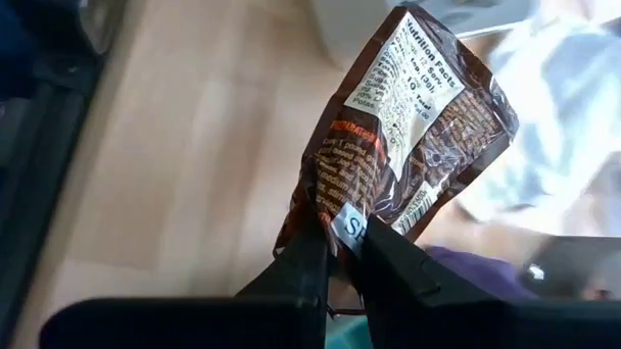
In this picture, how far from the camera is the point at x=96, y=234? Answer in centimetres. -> 17.6 centimetres
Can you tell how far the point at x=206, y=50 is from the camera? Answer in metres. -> 0.203 metres
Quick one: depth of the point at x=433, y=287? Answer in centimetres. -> 6.1 centimetres
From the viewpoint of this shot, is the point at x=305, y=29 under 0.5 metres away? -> Yes
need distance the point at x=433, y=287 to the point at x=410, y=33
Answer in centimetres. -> 10.1 centimetres
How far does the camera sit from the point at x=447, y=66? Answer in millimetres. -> 135 millimetres
